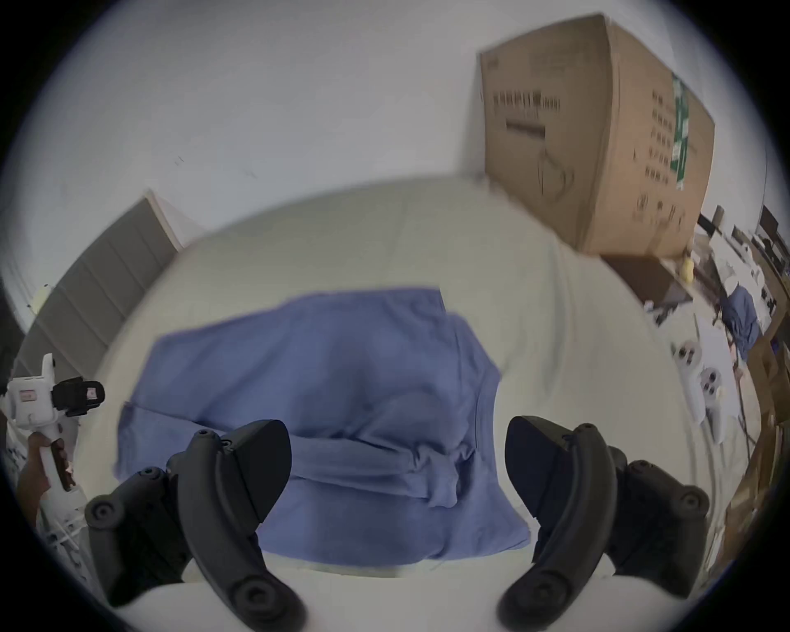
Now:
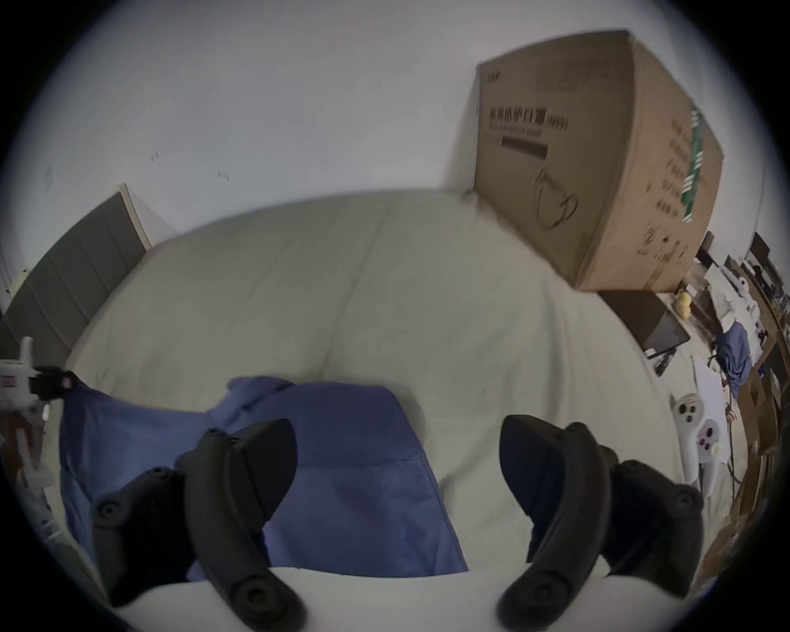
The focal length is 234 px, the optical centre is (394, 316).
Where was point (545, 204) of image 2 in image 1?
[548, 180]
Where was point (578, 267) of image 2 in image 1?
[579, 233]
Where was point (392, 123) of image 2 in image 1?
[404, 116]
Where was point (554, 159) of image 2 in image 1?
[552, 137]
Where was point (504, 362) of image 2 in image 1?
[516, 305]
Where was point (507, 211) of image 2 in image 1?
[516, 189]
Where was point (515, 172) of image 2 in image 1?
[520, 153]
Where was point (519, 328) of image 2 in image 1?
[527, 281]
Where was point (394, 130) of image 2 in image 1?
[406, 122]
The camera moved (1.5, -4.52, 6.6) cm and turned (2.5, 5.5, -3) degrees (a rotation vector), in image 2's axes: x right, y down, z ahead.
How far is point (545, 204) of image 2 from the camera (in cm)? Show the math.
Match in image 1: (548, 180)
Lens distortion: too large to triangulate
Depth ≈ 38.8 cm
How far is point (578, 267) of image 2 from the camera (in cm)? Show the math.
Match in image 1: (579, 233)
Lens distortion: too large to triangulate
Depth ≈ 32.6 cm
